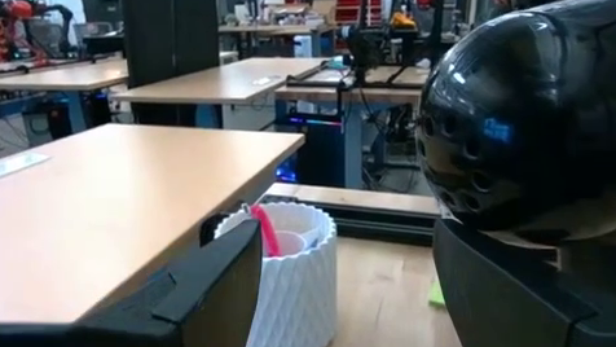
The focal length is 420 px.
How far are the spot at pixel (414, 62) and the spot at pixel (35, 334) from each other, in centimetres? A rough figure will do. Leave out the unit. 249
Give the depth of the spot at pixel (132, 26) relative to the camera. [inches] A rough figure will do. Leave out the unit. 79
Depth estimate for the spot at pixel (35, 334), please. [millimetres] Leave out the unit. 35
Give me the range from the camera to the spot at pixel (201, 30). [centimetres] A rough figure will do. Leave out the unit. 258
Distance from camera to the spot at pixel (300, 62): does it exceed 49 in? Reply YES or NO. YES
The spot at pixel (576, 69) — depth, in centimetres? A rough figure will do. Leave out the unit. 9
